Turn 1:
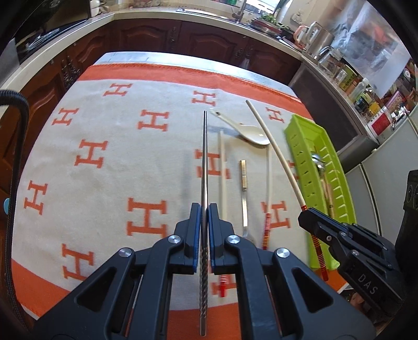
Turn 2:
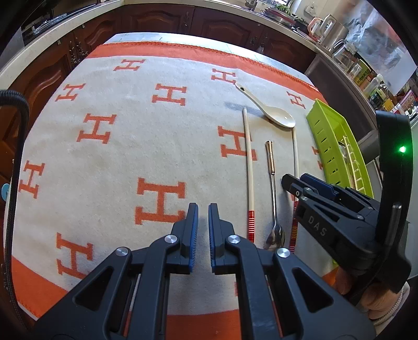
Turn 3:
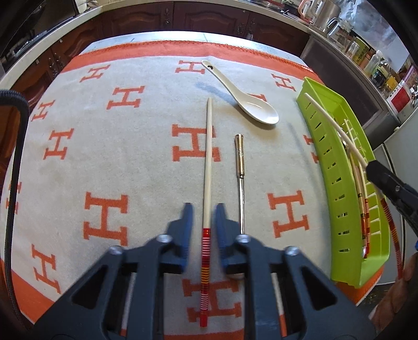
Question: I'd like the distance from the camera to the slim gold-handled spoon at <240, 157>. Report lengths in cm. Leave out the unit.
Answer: 15.4

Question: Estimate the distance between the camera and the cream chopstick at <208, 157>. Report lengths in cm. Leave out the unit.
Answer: 15.1

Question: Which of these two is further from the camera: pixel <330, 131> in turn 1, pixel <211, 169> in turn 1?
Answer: pixel <330, 131> in turn 1

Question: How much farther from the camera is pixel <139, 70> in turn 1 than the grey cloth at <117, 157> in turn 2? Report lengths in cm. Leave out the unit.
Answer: 15.6

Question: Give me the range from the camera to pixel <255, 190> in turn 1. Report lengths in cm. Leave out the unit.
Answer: 22.0

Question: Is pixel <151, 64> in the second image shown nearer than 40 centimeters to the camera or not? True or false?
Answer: true

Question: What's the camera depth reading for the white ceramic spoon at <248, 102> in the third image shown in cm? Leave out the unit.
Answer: 18.8

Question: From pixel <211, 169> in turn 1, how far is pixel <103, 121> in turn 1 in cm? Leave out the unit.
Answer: 18.6

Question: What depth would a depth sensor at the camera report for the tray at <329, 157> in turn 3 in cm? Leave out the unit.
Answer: 15.5

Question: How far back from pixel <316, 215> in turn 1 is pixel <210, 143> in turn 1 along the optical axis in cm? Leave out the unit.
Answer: 13.1

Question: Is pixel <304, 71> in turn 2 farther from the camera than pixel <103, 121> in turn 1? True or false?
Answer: true

